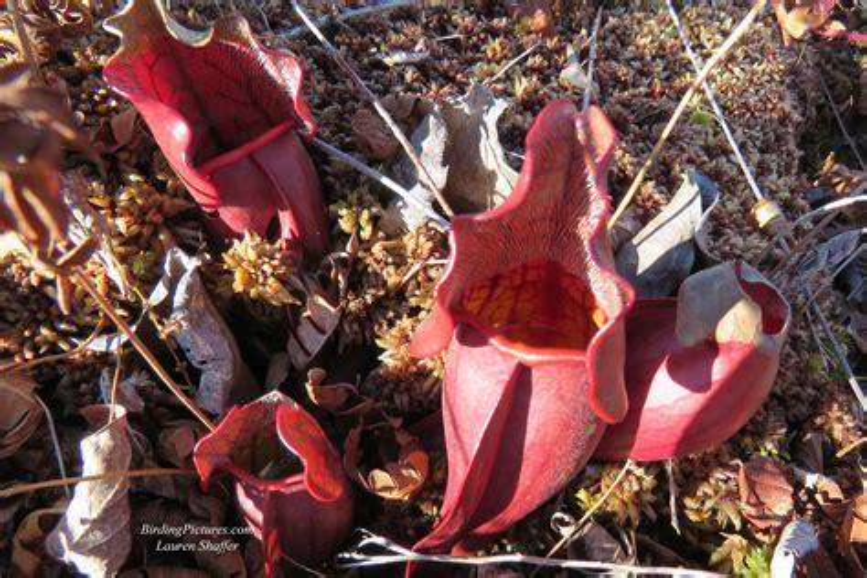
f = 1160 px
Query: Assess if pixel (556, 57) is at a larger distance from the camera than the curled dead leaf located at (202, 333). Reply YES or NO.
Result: YES
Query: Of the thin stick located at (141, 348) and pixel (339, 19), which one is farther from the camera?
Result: pixel (339, 19)
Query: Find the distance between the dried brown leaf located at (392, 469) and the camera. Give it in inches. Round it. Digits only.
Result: 14
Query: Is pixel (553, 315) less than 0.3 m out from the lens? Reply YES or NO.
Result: NO
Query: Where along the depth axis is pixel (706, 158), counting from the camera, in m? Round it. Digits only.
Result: 0.44
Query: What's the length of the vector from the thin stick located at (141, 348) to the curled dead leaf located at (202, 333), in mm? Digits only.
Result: 42
